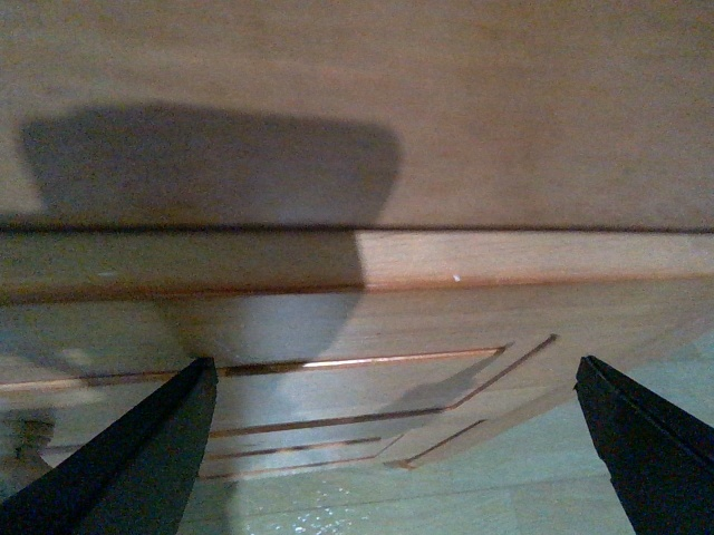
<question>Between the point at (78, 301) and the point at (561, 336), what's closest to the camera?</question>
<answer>the point at (78, 301)</answer>
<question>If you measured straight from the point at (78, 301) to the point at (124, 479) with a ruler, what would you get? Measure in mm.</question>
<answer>28mm</answer>
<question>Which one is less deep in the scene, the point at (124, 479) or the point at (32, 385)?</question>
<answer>the point at (124, 479)</answer>
